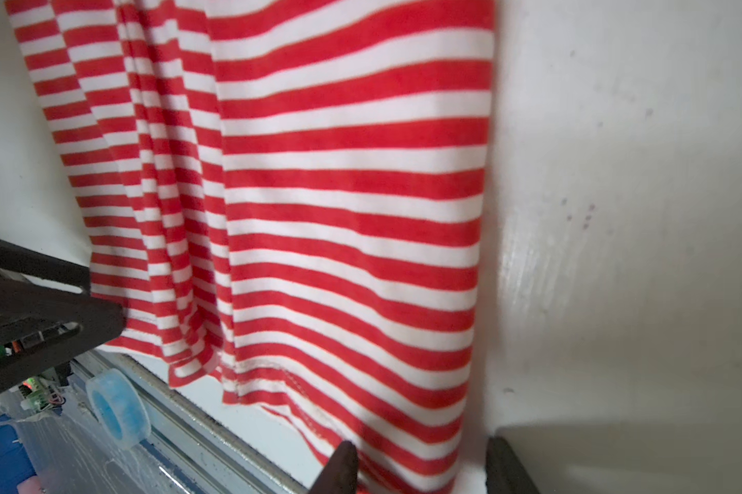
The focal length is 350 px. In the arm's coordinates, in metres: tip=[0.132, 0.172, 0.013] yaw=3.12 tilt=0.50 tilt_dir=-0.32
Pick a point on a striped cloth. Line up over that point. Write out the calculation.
Striped cloth: pixel (264, 102)
Going straight down, the gripper lands at: (417, 463)
Gap right in the picture ≈ -0.046 m
Gap up in the picture ≈ 0.087 m
Picture right, in the arm's axes = (cos(yaw), sin(yaw)) = (cos(3.12), sin(3.12)) = (-1.000, 0.022)
Picture up, in the arm's axes = (-sin(yaw), cos(yaw)) = (-0.022, -1.000)
Move = gap right × picture right + gap up × picture up = -0.046 × (-1.000, 0.022) + 0.087 × (-0.022, -1.000) = (0.044, -0.088) m
New position = tip + move = (0.132, 0.172) + (0.044, -0.088) = (0.176, 0.084) m
Distance to move = √(0.044² + (-0.088)²) = 0.098 m
Lined up already (within 0.02 m)? 0.098 ≥ 0.02, so no
